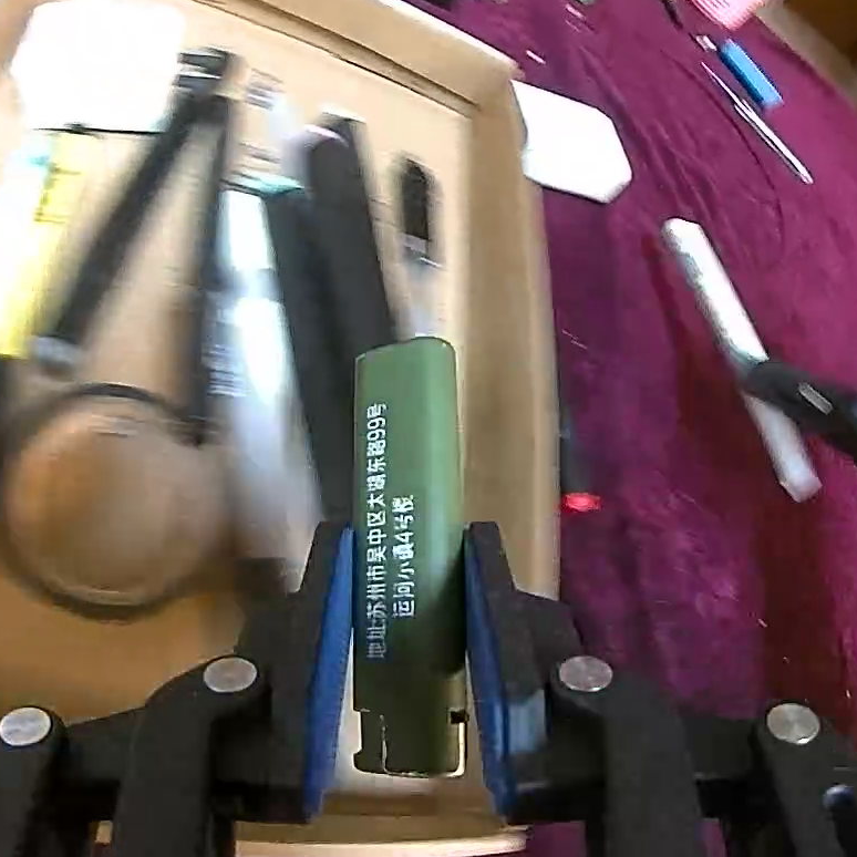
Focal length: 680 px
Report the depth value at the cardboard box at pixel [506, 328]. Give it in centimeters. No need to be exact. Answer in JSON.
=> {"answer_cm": 23}
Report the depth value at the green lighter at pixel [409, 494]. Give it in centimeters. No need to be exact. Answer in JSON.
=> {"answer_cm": 12}
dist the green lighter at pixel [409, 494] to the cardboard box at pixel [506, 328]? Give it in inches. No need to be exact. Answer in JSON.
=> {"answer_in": 5}
